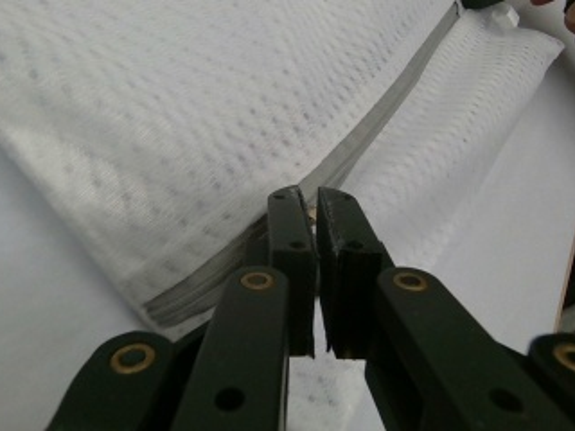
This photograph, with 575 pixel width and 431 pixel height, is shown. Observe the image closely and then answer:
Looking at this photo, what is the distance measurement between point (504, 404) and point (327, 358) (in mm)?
76

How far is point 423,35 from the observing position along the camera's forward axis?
21.7 cm

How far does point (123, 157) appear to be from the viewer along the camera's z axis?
0.323 feet

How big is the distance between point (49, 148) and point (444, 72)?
0.660 ft

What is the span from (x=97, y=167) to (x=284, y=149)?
66 millimetres

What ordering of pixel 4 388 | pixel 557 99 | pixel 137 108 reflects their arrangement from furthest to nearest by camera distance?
pixel 557 99 > pixel 137 108 > pixel 4 388

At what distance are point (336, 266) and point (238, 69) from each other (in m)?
0.093

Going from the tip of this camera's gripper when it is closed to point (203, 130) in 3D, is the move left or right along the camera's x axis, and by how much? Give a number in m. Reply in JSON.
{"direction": "left", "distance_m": 0.030}

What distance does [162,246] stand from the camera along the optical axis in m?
0.099

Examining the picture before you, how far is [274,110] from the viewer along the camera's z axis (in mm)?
144

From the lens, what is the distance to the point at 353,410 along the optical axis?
0.124 metres

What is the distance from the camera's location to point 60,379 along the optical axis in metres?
0.094

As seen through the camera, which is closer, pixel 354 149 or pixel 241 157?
pixel 241 157

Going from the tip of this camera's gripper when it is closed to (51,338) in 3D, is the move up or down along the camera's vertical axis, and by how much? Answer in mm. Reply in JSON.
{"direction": "down", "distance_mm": 29}

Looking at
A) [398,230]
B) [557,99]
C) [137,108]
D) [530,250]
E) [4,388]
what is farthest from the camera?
[557,99]

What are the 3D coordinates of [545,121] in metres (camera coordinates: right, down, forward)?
(0.181, -0.066, 0.281)

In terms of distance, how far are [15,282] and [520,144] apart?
277 millimetres

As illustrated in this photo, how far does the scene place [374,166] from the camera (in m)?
0.170

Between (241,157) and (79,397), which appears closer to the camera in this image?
(79,397)

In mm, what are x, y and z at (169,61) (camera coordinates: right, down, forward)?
(-40, -52, 130)

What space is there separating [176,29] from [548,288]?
243 mm

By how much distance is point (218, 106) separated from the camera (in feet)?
0.416

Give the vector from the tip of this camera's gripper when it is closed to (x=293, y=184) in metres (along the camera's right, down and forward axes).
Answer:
(-0.003, -0.013, 0.026)

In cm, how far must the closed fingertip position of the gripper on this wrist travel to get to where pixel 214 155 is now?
3.4

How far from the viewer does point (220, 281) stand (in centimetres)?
10.6

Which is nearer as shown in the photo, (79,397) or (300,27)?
(79,397)

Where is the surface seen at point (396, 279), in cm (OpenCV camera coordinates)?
(2.0, 1.2, 7.3)
